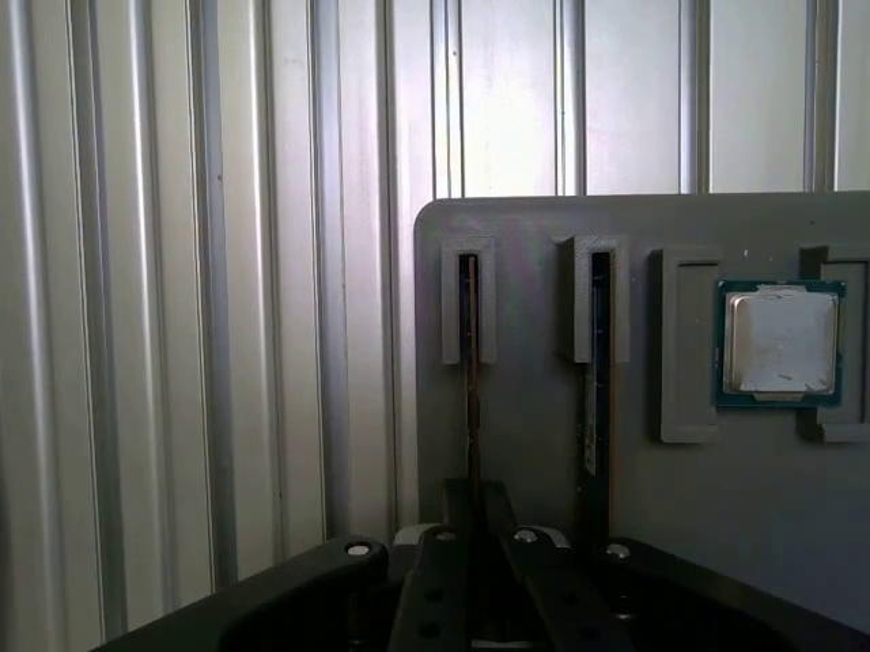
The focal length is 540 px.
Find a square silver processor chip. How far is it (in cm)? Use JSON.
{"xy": [780, 326], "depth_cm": 15.2}
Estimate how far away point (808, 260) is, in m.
0.159
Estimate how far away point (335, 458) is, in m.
0.179
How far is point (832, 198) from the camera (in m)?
0.162
